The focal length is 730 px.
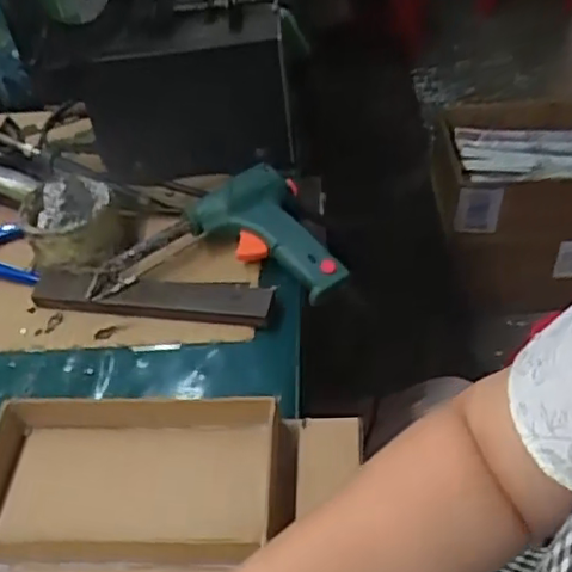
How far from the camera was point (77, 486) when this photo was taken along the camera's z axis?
52.6 centimetres

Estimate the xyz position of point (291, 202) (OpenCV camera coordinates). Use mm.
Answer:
(5, -72, 639)

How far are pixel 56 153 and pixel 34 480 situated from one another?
0.32 metres

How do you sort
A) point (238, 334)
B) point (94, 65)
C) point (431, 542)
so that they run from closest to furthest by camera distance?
point (431, 542) → point (238, 334) → point (94, 65)

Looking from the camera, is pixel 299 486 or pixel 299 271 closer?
pixel 299 486

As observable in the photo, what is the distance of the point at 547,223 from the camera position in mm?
1307

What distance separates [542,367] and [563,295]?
1.13 meters

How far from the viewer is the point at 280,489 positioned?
510mm

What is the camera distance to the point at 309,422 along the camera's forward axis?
1.668 feet

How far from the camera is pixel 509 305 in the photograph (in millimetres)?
1377

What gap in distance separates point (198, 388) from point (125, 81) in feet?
1.00

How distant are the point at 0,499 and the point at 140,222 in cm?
29.5

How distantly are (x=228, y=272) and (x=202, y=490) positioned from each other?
0.606 ft

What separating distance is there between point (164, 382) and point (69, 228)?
0.518 feet

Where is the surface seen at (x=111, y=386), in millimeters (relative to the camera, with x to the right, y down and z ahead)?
(-135, 78, 557)

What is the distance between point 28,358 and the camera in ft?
1.92

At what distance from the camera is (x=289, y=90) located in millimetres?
915

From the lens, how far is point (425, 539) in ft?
1.21

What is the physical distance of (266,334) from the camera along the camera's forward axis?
57.4 cm

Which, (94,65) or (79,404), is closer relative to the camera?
(79,404)

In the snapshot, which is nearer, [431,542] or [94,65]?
[431,542]

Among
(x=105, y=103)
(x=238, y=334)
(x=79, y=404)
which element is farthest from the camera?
(x=105, y=103)

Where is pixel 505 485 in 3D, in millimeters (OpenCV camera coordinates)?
(116, 105, 383)
